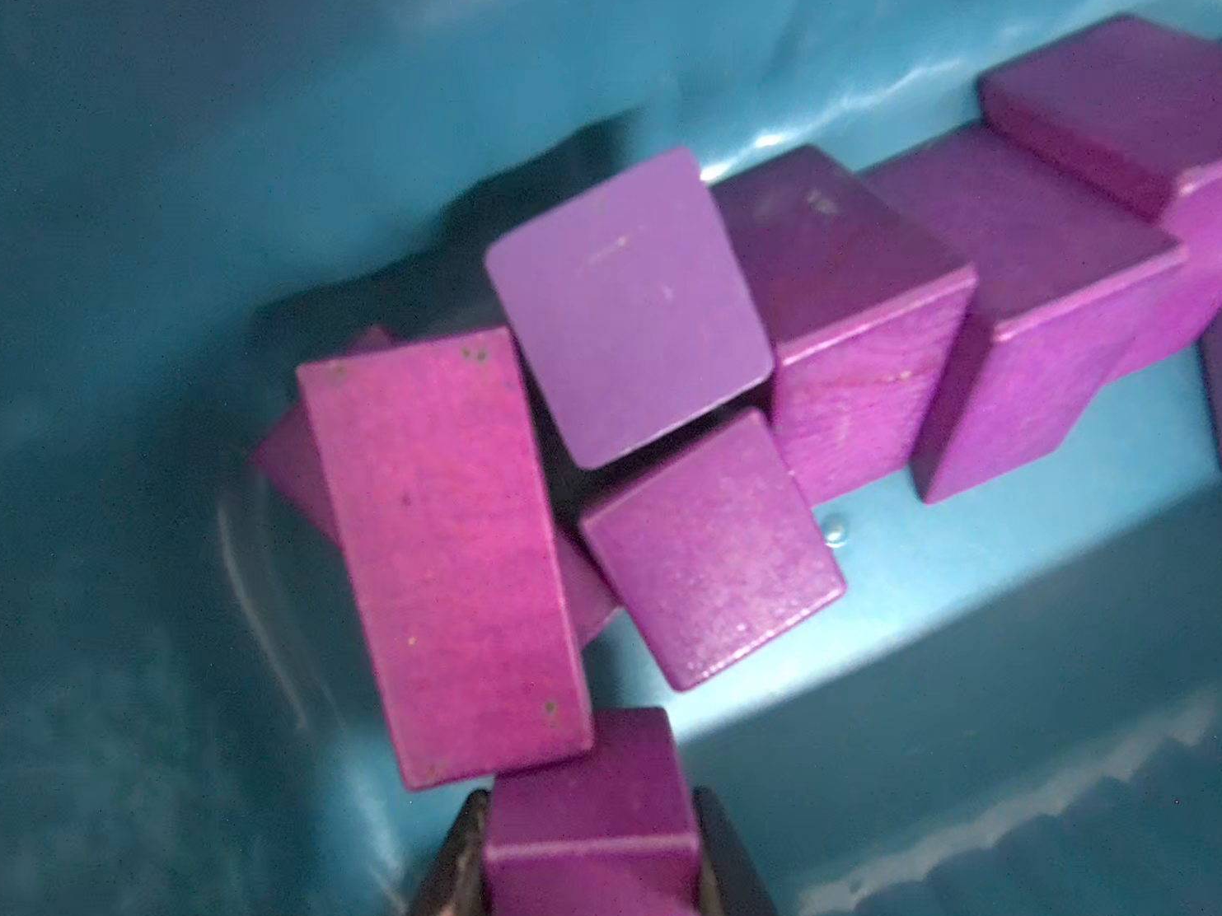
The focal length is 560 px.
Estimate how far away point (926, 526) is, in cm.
10.6
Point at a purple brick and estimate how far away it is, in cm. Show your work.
Position in the image: (589, 812)
Edges: (482, 843), (701, 843)
Size in the image = 701 - 482 = 219 px
Real size ≈ 2.6 cm
Distance = focal length * real size / size in the image = 560 * 2.6 / 219 = 6.6 cm
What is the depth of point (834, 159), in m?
0.083
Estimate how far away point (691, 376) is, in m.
0.066
